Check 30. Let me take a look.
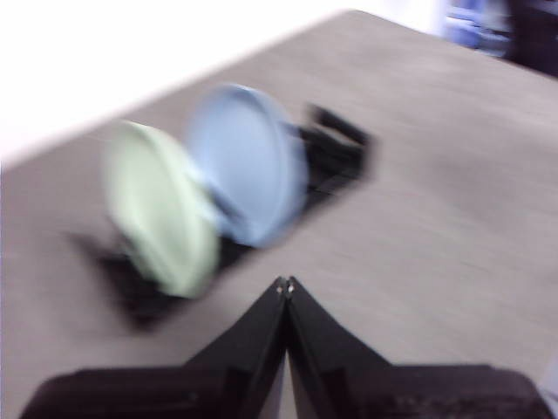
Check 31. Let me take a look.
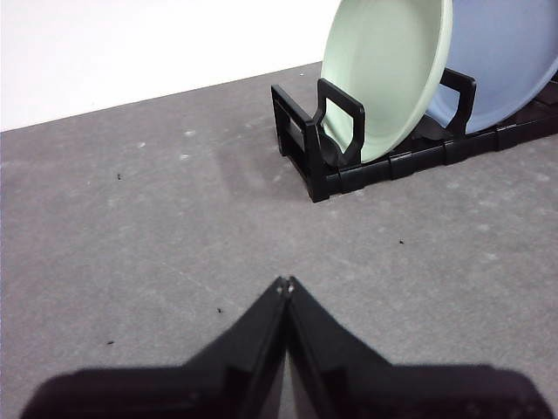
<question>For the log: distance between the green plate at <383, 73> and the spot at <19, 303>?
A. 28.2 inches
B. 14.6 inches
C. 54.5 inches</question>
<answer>B</answer>
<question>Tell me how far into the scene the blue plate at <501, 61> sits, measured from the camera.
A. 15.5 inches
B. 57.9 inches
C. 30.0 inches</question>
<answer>A</answer>
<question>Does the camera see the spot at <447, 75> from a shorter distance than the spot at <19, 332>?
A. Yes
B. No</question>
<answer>B</answer>
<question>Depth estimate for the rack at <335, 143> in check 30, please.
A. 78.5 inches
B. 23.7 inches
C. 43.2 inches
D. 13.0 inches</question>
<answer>B</answer>
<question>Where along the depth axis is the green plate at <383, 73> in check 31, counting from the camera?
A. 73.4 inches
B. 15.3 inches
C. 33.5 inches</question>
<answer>B</answer>
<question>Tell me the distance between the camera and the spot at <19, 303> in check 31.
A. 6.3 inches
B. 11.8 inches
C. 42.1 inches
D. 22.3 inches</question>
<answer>B</answer>
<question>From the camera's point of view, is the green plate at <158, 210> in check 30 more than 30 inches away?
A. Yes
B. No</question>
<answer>B</answer>
